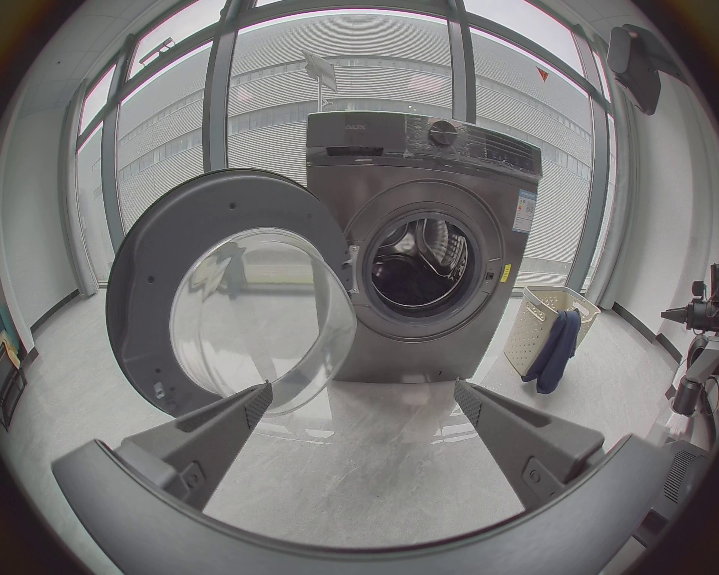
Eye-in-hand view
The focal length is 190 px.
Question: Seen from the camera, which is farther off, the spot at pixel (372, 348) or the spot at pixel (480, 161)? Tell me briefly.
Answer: The spot at pixel (372, 348), I'd say.

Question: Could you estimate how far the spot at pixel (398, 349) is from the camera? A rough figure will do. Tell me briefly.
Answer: Around 60 centimeters.

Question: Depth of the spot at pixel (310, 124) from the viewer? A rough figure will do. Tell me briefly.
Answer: Roughly 33 centimeters.

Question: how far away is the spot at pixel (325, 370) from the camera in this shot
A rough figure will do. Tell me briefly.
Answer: Roughly 34 centimeters.

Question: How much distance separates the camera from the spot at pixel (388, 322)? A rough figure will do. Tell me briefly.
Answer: I'd estimate 56 centimeters.

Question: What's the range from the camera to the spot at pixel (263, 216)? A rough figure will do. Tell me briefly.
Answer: About 25 centimeters from the camera.

